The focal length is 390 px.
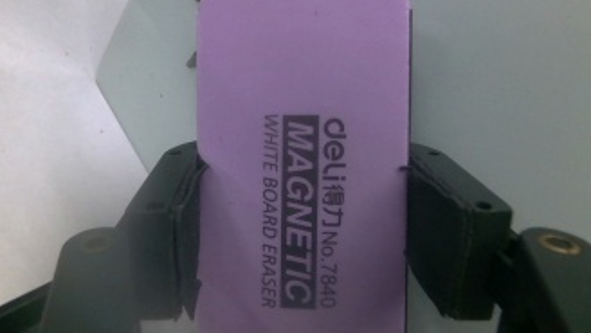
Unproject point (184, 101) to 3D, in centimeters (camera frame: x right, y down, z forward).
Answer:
(-4.8, -2.8, 16.4)

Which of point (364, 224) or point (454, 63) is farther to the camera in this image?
point (454, 63)

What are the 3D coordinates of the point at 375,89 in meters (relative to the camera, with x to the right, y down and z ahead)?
(0.016, -0.016, 0.079)

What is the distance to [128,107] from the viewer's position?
187 mm

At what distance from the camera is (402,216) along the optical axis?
8.1 centimetres

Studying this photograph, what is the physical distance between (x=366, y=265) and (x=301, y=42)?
47 millimetres

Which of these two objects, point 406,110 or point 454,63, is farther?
point 454,63

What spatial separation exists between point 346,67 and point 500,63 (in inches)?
1.82

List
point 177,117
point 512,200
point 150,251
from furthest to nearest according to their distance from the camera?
1. point 177,117
2. point 512,200
3. point 150,251

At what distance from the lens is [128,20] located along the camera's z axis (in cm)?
18.4

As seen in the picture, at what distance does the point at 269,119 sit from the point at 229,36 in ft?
0.07

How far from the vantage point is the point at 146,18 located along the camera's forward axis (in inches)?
6.91

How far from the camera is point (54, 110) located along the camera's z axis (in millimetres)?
184

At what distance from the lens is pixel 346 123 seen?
0.260 feet

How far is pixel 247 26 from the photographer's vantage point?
0.268 feet

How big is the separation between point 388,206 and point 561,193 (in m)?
0.05

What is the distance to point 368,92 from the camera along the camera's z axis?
0.08 m

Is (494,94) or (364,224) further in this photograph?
(494,94)

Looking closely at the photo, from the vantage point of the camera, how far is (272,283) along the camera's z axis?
0.08 metres

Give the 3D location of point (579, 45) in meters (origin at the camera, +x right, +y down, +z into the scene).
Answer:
(0.064, -0.027, 0.092)

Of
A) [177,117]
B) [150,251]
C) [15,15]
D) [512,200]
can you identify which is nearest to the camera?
[150,251]

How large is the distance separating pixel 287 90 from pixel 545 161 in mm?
64

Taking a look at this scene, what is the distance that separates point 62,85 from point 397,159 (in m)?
0.19
